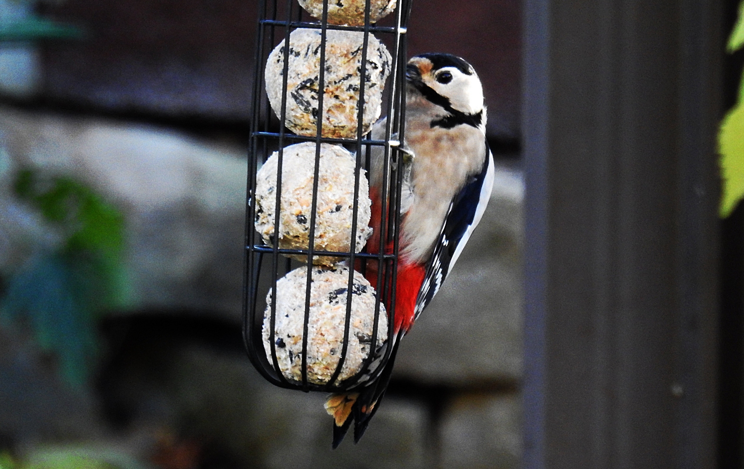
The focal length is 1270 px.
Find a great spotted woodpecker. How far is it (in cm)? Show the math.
Position in the image: (427, 203)
Edges: (356, 440), (462, 60)
Span in the image = sqrt((462 - 356)^2 + (440 - 60)^2) = 395 px
True span: about 20.3 cm
Depth = focal length * true span / span in the image = 1270 * 20.3 / 395 = 65.3 cm
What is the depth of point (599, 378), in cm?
60.8
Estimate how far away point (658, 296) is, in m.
0.603
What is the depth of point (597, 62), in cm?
59.7
